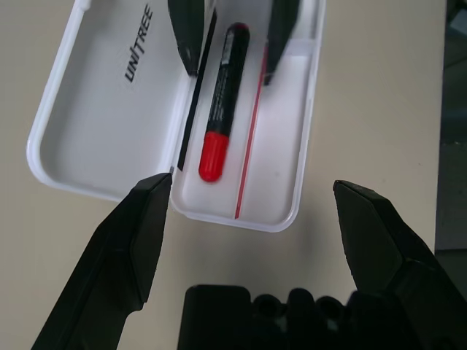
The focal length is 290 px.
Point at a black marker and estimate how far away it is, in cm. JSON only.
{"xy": [222, 95], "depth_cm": 20.8}
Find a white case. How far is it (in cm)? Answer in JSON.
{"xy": [277, 196], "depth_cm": 19.5}
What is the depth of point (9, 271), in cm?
22.5
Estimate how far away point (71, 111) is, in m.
0.145
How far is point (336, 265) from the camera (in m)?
0.176
